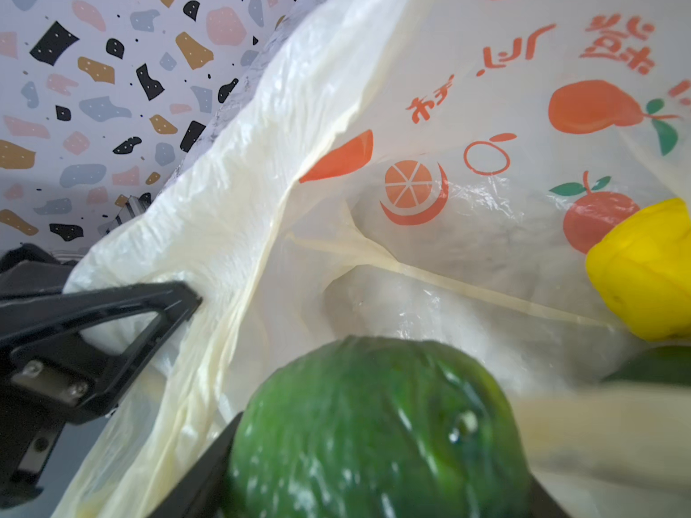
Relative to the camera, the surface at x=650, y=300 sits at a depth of 148 millimetres.
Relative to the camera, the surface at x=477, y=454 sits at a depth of 53 millimetres.
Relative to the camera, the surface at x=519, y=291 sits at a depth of 218 millimetres.
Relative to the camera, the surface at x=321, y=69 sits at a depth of 81 millimetres.
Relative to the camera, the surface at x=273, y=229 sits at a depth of 121 millimetres.
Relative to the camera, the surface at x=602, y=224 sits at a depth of 192 millimetres.
